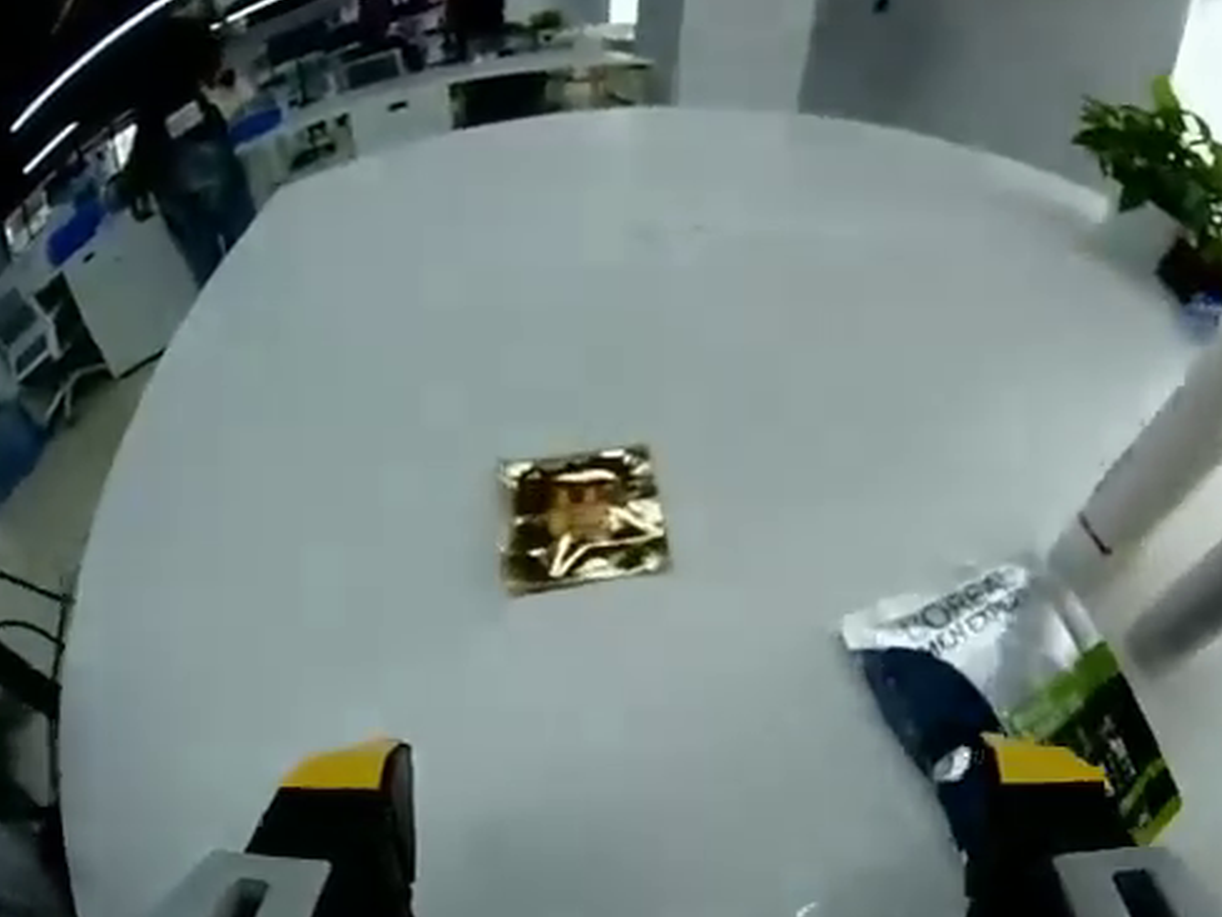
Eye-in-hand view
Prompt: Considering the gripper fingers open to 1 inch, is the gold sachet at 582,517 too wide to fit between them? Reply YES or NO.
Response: YES

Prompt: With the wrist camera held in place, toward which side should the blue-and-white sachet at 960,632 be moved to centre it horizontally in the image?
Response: left

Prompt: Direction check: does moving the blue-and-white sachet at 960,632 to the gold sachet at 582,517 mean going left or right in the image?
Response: left

